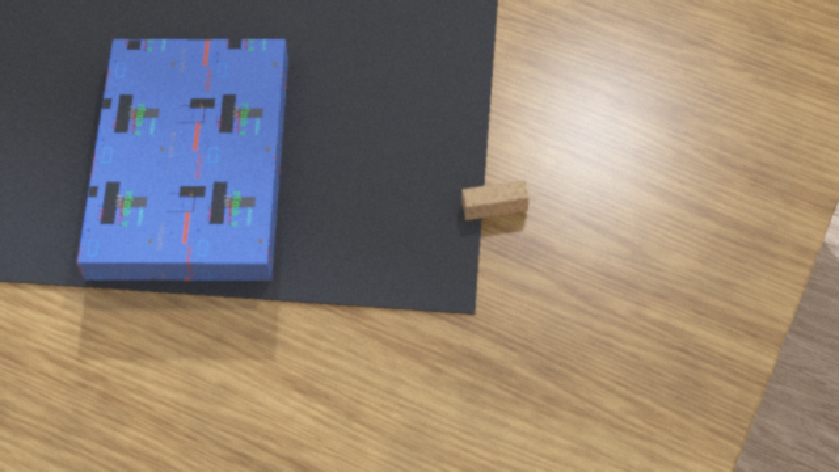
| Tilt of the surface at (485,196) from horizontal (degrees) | 1 |
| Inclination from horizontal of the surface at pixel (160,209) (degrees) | 0 |
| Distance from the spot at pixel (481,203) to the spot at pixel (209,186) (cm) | 22.6 |
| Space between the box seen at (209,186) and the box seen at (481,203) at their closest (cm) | 15.6 |
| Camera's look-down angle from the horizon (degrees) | 60 |
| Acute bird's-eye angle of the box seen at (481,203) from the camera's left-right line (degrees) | 10 |
